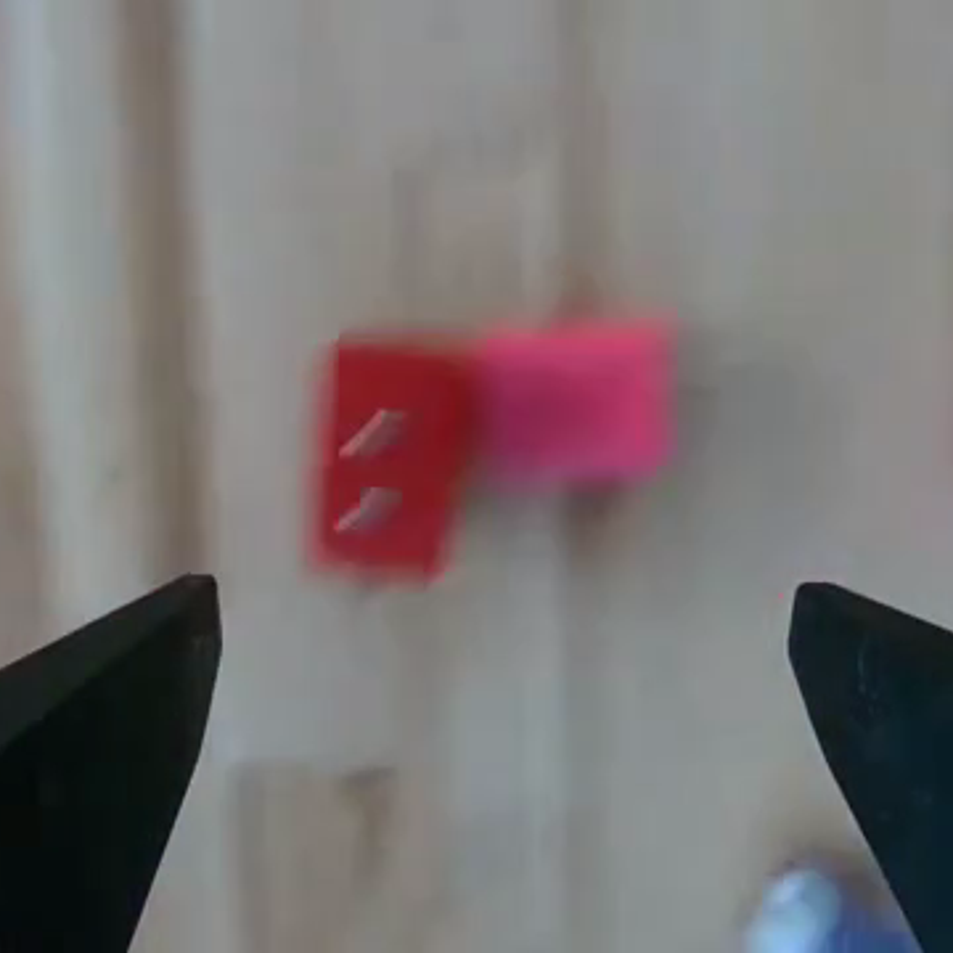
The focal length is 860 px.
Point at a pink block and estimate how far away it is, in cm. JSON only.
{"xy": [570, 401], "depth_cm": 17.7}
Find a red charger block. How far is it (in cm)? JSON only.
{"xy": [390, 496], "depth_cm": 16.0}
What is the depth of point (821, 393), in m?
0.207
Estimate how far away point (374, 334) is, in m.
0.212
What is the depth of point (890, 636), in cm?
8.8
